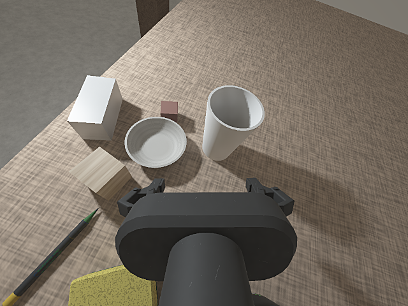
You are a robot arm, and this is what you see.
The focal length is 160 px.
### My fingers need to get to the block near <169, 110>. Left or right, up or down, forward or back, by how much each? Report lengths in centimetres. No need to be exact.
left by 6cm; up by 7cm; forward by 12cm

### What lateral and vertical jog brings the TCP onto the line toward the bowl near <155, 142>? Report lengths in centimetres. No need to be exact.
left by 8cm; up by 2cm

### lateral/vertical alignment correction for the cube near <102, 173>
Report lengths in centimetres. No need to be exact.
left by 12cm; up by 1cm

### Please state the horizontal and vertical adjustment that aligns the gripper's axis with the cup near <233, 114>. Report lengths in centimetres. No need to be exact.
right by 4cm; up by 7cm

